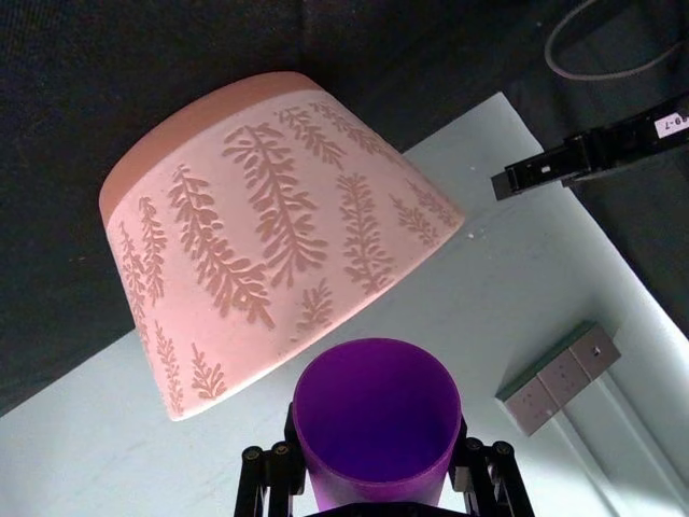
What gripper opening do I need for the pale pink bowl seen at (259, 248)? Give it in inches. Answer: Close to 3.9 inches.
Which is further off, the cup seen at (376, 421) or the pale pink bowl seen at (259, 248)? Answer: The cup sits farther back.
